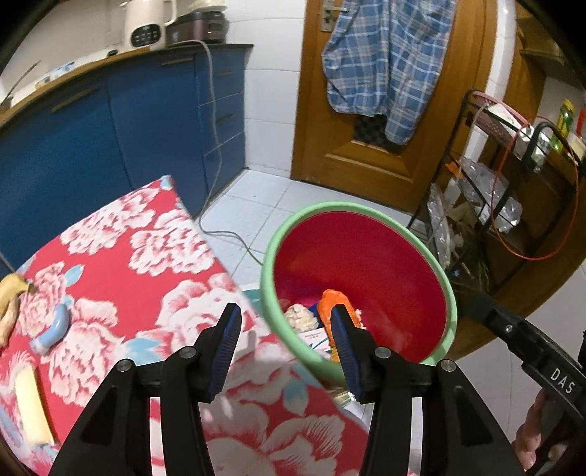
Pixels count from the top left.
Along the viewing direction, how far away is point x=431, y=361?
167 millimetres
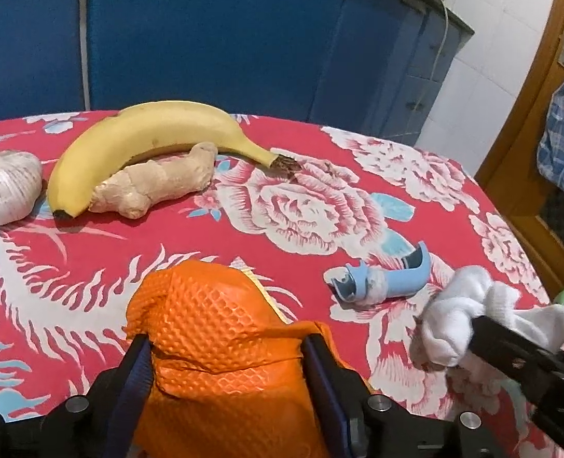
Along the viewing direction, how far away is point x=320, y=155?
264 millimetres
